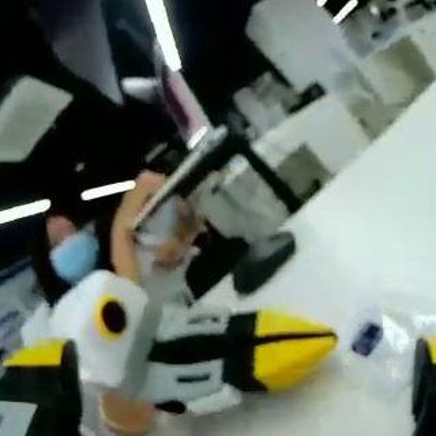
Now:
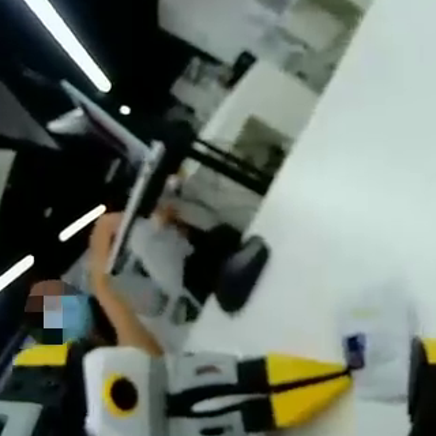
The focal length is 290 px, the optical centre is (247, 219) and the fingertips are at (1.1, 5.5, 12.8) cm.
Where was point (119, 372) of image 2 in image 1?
[116, 296]
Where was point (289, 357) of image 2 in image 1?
[282, 315]
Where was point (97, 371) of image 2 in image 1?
[96, 287]
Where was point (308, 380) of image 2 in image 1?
[294, 335]
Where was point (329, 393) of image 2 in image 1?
[312, 351]
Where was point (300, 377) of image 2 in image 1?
[286, 331]
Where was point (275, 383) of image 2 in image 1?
[262, 334]
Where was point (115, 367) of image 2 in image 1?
[114, 290]
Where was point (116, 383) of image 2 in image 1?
[110, 304]
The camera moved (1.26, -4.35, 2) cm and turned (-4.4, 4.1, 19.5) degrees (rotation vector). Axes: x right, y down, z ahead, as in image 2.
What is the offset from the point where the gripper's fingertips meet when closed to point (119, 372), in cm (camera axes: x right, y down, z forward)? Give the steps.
Same point in image 1: (116, 296)
Lens distortion: too large to triangulate
Estimated depth ≈ 15.4 cm
Right of the camera ≈ -8.2 cm
Down from the camera ≈ 9.8 cm
Offset = (right, down, depth) - fingertips = (-8.2, 9.8, 15.4) - (1.1, 5.5, 12.8) = (-9.3, 4.3, 2.6) cm
If I closed now, would that point be between the fingertips? no
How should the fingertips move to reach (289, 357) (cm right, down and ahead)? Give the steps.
Same point in image 1: (282, 315)
Lens distortion: too large to triangulate
Estimated depth ≈ 16.6 cm
Right of the camera ≈ 2.6 cm
Down from the camera ≈ 8.6 cm
Offset = (right, down, depth) - fingertips = (2.6, 8.6, 16.6) - (1.1, 5.5, 12.8) = (1.5, 3.1, 3.8) cm
If I closed now, would that point be between the fingertips? no
